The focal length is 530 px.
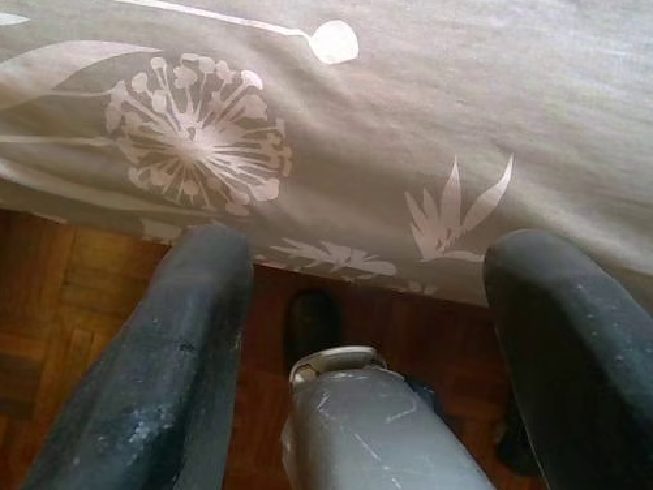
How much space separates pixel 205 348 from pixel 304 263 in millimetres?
227

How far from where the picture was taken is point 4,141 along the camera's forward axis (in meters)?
0.24

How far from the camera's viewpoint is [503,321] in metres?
0.10

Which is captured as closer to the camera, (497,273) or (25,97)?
(497,273)

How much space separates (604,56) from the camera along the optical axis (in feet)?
0.71

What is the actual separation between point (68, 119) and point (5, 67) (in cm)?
3.3

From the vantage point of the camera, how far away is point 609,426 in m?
0.06

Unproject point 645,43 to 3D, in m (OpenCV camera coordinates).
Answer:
(0.135, -0.085, 0.217)

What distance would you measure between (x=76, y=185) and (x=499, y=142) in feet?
0.65

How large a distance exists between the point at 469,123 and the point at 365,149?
45 mm

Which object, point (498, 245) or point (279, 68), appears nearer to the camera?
point (498, 245)

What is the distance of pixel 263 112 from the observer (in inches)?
8.97

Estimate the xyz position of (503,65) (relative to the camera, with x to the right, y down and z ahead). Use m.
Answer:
(0.074, -0.075, 0.218)

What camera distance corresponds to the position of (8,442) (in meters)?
0.81

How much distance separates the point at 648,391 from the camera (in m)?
0.06

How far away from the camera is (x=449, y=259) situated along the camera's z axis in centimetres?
27.1

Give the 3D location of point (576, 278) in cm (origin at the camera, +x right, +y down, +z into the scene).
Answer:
(3.7, 0.5, 7.7)

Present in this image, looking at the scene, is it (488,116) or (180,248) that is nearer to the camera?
(180,248)

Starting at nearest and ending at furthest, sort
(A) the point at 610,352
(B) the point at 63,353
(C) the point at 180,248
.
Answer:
(A) the point at 610,352 < (C) the point at 180,248 < (B) the point at 63,353

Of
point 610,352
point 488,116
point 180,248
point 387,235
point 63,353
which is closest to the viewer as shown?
point 610,352

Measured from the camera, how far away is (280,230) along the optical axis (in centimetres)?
27.0

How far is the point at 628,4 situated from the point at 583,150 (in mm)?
64

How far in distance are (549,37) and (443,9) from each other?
0.05 metres
